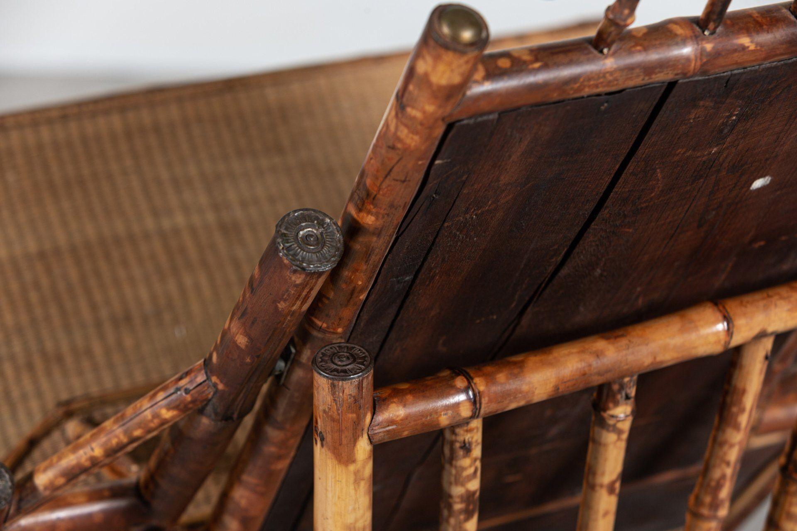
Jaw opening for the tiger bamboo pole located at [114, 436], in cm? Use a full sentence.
To grasp the tiger bamboo pole located at [114, 436], the gripper must open about 2.0 centimetres.
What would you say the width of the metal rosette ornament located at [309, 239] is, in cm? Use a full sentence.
Measured across, the metal rosette ornament located at [309, 239] comes to 3.4 centimetres.
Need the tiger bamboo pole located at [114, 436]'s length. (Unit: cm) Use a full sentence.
At its longest, the tiger bamboo pole located at [114, 436] measures roughly 13.7 centimetres.
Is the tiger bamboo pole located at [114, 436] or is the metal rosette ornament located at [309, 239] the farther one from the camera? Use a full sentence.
As for the tiger bamboo pole located at [114, 436] and the metal rosette ornament located at [309, 239], the farther away is the tiger bamboo pole.
